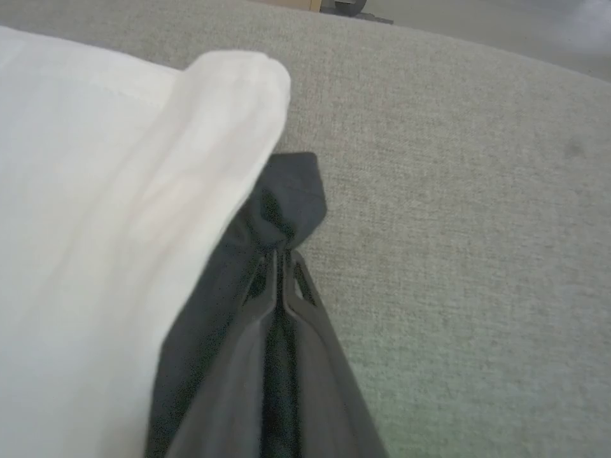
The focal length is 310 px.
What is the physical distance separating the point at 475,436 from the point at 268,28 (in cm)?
16.8

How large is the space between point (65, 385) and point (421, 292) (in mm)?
105

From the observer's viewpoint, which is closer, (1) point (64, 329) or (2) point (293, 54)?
(1) point (64, 329)

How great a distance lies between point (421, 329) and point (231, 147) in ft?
0.268

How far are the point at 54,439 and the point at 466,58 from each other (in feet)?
0.702

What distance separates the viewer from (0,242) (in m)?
0.078

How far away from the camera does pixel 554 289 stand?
11.7cm

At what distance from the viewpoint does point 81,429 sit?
0.070 m

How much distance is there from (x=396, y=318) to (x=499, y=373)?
1.41 inches

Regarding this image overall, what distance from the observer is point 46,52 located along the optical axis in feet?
0.335

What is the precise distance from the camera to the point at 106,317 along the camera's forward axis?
0.260 feet

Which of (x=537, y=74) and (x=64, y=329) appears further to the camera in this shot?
(x=537, y=74)

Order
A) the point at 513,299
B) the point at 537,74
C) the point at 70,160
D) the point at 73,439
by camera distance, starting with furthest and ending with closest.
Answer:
1. the point at 537,74
2. the point at 513,299
3. the point at 70,160
4. the point at 73,439

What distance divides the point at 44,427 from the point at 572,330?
161mm

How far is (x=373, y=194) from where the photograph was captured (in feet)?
0.370

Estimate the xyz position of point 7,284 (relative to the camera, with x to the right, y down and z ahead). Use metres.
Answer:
(-0.083, 0.016, 0.076)

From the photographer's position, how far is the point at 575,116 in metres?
0.157

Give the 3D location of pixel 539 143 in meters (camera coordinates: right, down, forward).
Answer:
(0.098, -0.036, 0.142)

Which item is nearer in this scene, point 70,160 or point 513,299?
point 70,160

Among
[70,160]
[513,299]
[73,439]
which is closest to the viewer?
[73,439]

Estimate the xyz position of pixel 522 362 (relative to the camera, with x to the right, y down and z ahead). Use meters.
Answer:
(0.068, 0.042, 0.104)

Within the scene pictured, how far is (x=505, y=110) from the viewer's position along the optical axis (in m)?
0.146

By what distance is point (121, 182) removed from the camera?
0.092m
